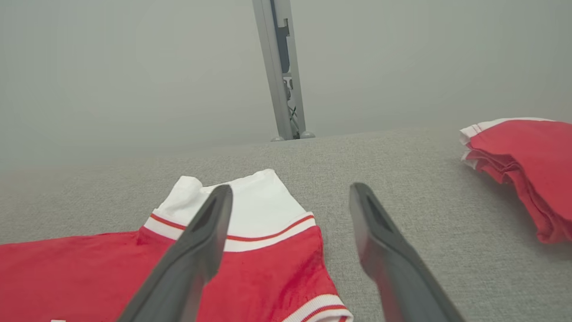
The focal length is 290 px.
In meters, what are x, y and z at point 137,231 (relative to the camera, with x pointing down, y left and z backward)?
(0.066, 0.140, -0.279)

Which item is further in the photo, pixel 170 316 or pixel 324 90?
pixel 324 90

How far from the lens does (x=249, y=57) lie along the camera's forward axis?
639mm

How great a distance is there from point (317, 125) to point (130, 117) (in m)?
0.468

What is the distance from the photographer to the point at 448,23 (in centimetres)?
57.2

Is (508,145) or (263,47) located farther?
(263,47)

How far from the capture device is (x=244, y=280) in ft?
0.705

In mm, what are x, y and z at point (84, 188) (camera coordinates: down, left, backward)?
(36, 270, -388)

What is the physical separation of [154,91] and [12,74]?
0.349m

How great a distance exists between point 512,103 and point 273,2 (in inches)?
22.97

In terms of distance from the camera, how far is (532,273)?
19.6 cm

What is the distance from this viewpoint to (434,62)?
2.021 feet

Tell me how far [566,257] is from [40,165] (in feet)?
3.512

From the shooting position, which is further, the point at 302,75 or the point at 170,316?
the point at 302,75

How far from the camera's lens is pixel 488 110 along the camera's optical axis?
662mm

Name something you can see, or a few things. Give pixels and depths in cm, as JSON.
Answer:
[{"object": "grey metal post", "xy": [275, 48], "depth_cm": 63.1}]

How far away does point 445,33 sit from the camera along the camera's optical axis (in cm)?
58.2

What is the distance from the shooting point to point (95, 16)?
1.966 feet
